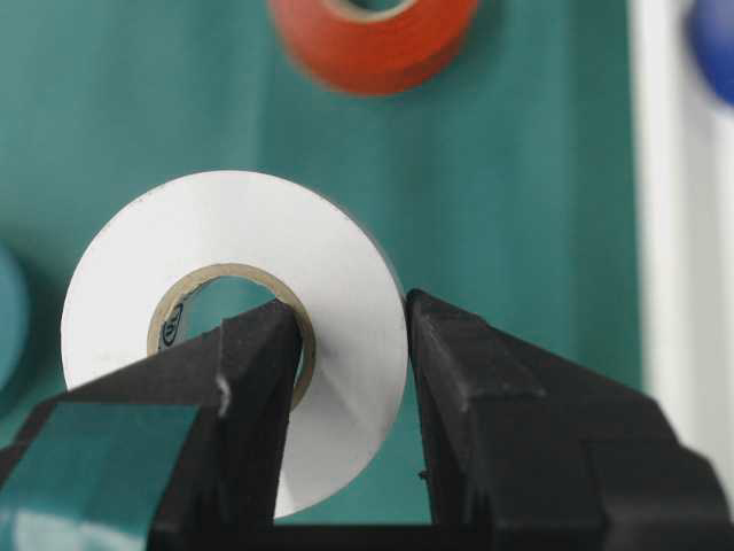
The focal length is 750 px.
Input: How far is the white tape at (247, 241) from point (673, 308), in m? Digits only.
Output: 0.14
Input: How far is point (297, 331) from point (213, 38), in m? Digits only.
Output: 0.17
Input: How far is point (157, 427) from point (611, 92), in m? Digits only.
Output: 0.24
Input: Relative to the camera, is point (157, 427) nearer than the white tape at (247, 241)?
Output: yes
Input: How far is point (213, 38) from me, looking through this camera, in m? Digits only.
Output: 0.28
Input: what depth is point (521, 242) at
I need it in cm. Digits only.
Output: 26
